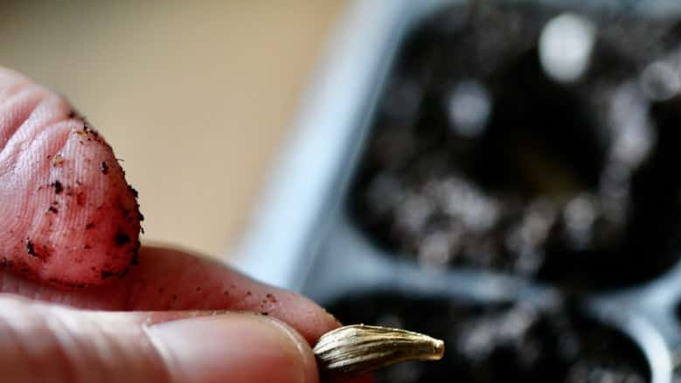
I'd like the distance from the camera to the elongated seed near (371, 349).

Depth: 13.6 cm.

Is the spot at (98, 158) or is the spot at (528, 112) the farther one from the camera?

The spot at (528, 112) is further away.

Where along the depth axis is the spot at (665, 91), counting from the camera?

Depth: 18.9 cm.

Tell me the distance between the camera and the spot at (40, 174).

Maybe 13.8 cm.

